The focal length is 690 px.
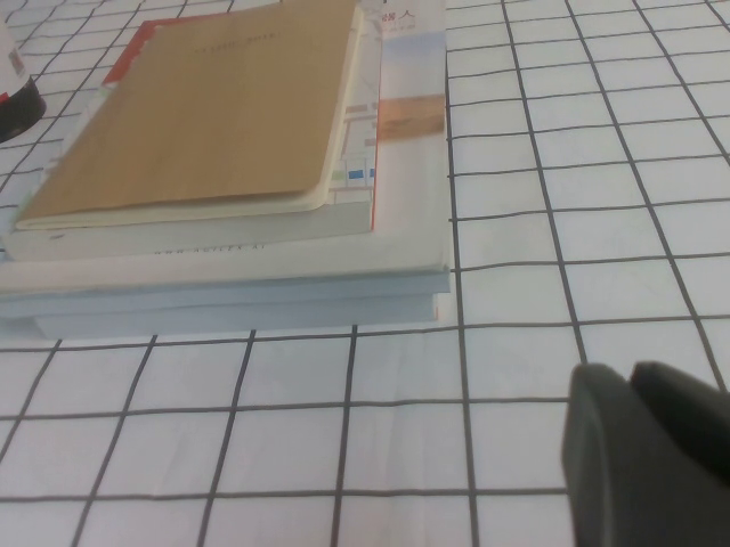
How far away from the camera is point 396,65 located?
0.454 metres

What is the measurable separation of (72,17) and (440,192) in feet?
1.794

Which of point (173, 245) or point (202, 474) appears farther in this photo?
point (173, 245)

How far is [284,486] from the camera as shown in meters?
0.276

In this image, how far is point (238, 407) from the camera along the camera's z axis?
0.309 meters

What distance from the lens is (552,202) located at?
1.243ft

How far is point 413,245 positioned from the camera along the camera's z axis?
12.24 inches

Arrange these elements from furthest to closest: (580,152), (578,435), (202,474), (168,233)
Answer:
(580,152)
(168,233)
(202,474)
(578,435)

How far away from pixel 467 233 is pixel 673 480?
30.1 centimetres

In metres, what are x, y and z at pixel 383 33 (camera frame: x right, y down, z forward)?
(0.020, -0.175, 0.488)

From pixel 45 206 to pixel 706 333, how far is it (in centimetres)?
32.3

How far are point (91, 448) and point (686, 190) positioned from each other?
32.2cm

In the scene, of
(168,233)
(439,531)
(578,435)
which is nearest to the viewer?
(578,435)

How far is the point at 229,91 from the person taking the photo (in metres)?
0.424

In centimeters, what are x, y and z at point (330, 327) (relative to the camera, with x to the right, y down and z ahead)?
(-1.3, 2.3, 33.7)

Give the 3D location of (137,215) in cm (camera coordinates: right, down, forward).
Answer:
(-10.7, -3.2, 34.0)

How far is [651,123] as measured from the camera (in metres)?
0.419

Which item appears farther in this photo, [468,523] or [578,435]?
[468,523]

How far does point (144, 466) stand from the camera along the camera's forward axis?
0.294 metres

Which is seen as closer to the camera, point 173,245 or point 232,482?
point 232,482

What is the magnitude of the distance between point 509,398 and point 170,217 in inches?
7.10

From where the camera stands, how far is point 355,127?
0.380 m

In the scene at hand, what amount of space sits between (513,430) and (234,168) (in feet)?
0.613
